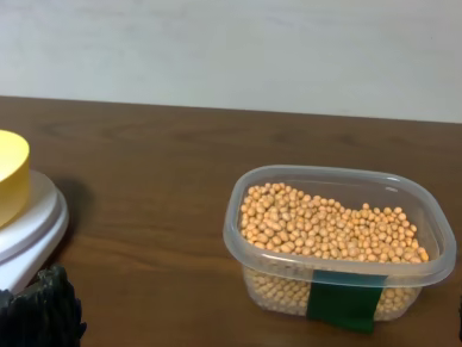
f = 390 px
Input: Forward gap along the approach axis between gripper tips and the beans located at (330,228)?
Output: Something like 18.1 cm.
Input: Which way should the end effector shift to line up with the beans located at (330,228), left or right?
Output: Looks like right.
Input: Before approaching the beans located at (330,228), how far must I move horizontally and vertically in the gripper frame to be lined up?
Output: Move 5.3 cm right and 9.6 cm down.
